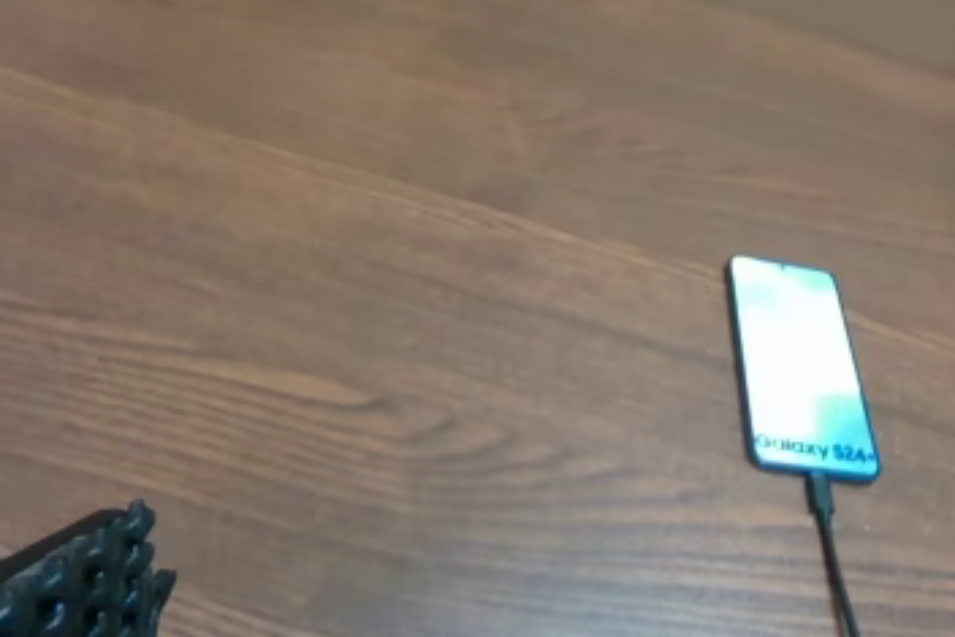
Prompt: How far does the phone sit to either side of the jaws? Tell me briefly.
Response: Around 13.1 cm to the right.

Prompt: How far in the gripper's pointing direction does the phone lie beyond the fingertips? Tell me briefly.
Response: Something like 34.3 cm.

